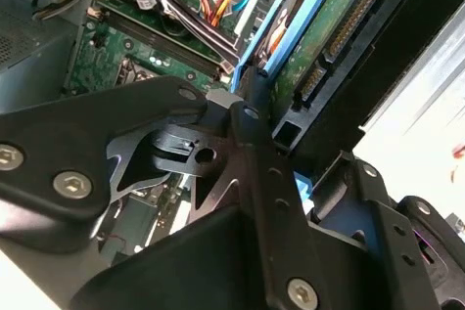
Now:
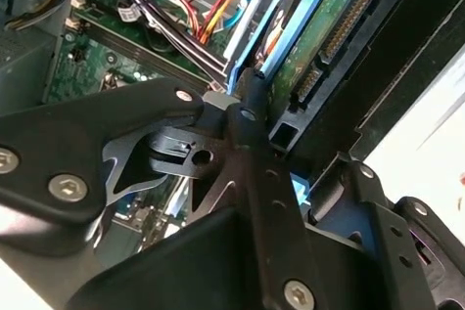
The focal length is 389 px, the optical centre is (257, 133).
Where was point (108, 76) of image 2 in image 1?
[125, 61]
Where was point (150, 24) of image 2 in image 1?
[165, 11]
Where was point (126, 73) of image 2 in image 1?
[142, 58]
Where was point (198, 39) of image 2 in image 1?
[209, 22]
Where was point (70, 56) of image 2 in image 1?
[91, 42]
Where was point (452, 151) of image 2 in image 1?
[444, 127]
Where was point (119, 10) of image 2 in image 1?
out of view
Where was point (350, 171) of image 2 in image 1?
on the gripper
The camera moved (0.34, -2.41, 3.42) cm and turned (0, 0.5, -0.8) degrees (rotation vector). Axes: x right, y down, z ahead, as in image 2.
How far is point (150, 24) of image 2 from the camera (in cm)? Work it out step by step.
Match in image 1: (165, 11)
Lens distortion: small
Corrected for the turn = (165, 11) rotated by (0, -0.5, 0.8) degrees = (163, 9)
Shift in y = 9 − 24 = -15 px
Pixels from centre = 9 − 133 = -124 px
Depth = (focal length × move down − pixels from centre × move ahead) ÷ shift = (389 × (-2.41) − (-124) × 3.42) ÷ (-15) = (-937.49 − (-424.08)) ÷ (-15) = -513.41 ÷ (-15) = 34.2 cm
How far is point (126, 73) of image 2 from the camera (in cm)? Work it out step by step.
Match in image 1: (142, 58)
Lens distortion: small
Corrected for the turn = (142, 58) rotated by (0, -0.5, 0.8) degrees = (139, 56)
Shift in y = 56 − 73 = -17 px
Pixels from centre = 56 − 133 = -77 px
Depth = (focal length × move down − pixels from centre × move ahead) ÷ shift = (389 × (-2.41) − (-77) × 3.42) ÷ (-17) = (-937.49 − (-263.34)) ÷ (-17) = -674.15 ÷ (-17) = 39.7 cm
